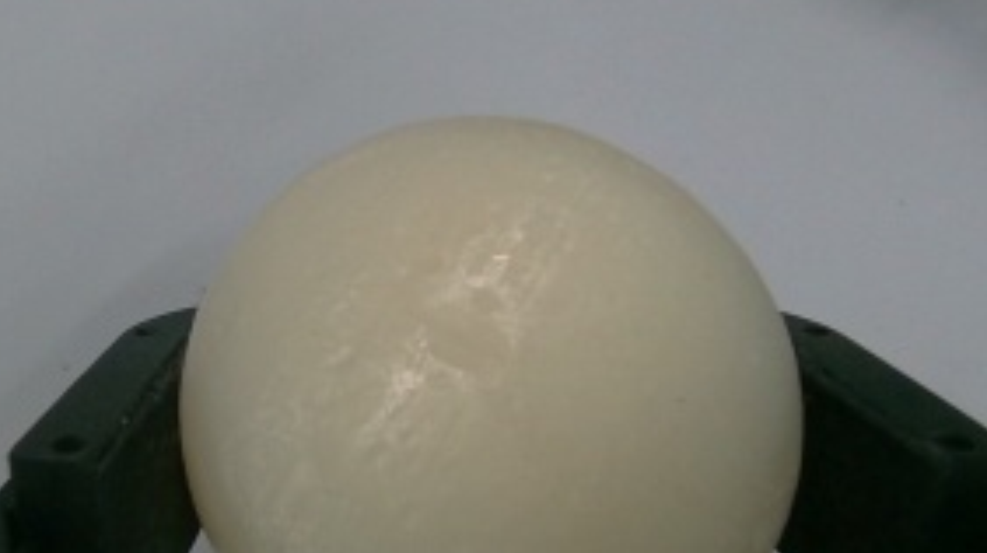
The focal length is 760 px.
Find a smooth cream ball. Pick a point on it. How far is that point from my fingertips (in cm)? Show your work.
Where the fingertips would meet: pixel (457, 362), depth ≈ 11.4 cm
Smooth cream ball: pixel (491, 379), depth ≈ 6.7 cm
Ahead = object depth - fingertip depth = 6.7 - 11.4 = -4.7 cm
Right of the fingertips ≈ -0.1 cm
Down from the fingertips ≈ -0.1 cm
Distance = √(ahead² + right² + down²) = √((-4.7)² + (-0.1)² + (-0.1)²) = 4.7 cm
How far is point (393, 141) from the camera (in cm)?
8.1
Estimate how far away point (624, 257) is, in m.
0.072
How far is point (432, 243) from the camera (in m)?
0.072
